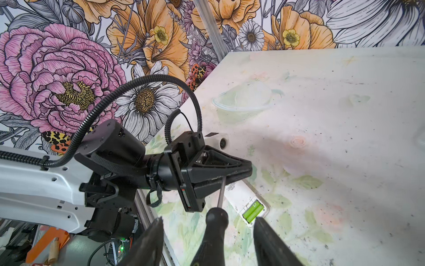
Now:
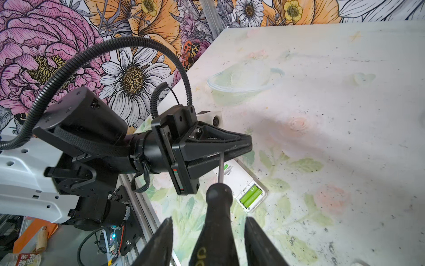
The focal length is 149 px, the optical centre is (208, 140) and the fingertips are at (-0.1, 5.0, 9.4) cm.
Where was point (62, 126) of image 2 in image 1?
[97, 153]
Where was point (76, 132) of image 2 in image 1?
[107, 157]
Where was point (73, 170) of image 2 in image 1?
[101, 186]
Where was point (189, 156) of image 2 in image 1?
[195, 179]
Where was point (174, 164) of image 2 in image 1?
[182, 185]
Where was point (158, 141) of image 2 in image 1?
[170, 165]
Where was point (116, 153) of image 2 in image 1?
[136, 174]
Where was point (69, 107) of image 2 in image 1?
[102, 137]
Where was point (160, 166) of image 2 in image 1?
[170, 184]
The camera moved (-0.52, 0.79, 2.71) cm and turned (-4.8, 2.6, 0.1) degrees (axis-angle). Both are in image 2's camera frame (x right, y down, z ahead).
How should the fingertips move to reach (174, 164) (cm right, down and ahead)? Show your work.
Same point in image 1: (182, 185)
Lens distortion: small
With the camera's turn undone = (182, 185) rotated by (4.8, -2.6, -0.1) degrees = (176, 172)
Shift in y = 172 - 164 = 8 px, too small to triangulate
Depth ≈ 17.0 cm
Right of the camera = (x - centre x) · depth / focal length = (174 - 208) · 17.0 / 149 = -3.9 cm
Down from the camera = (y - centre y) · depth / focal length = (164 - 140) · 17.0 / 149 = 2.7 cm
Offset = (right, down, depth) - fingertips = (-3.9, 2.7, 17.0) - (-0.1, 5.0, 9.4) = (-3.8, -2.3, 7.6) cm
Between the fingers? no
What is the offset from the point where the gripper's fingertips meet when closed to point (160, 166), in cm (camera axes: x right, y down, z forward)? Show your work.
Same point in image 1: (170, 184)
Lens distortion: small
With the camera's turn undone = (170, 184) rotated by (4.8, -2.6, -0.1) degrees = (164, 171)
Shift in y = 171 - 166 = 5 px, too small to triangulate
Depth ≈ 18.2 cm
Right of the camera ≈ -5.9 cm
Down from the camera ≈ 2.9 cm
Offset = (right, down, depth) - fingertips = (-5.9, 2.9, 18.2) - (-0.1, 5.0, 9.4) = (-5.8, -2.1, 8.8) cm
Between the fingers? no
